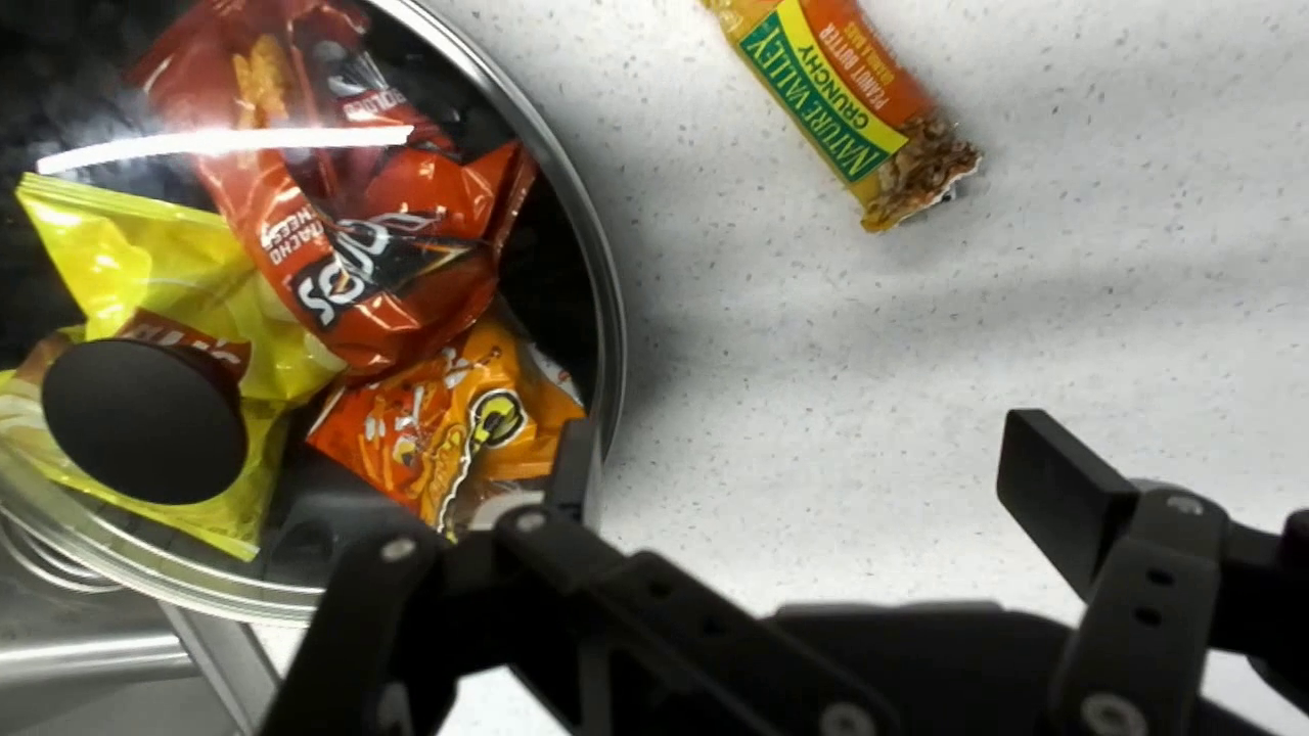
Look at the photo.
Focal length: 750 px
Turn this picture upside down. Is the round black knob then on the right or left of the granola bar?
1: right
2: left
1
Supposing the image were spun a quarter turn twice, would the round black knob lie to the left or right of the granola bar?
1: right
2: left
1
